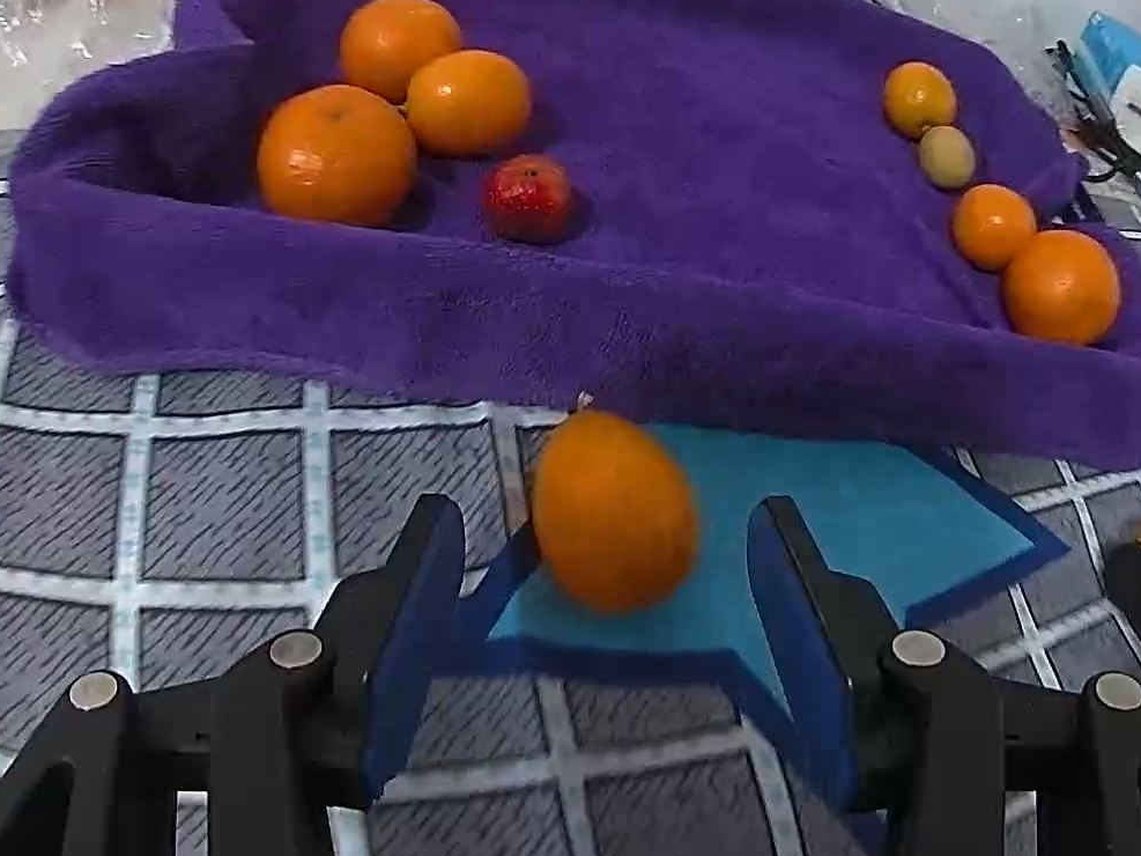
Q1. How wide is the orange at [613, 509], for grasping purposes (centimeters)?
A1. 3.6

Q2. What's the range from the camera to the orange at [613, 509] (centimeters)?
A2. 12.4

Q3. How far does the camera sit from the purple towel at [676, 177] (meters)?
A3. 0.218

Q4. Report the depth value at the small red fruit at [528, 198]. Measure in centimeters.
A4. 17.6

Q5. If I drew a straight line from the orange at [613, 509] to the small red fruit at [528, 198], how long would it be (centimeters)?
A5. 8.6

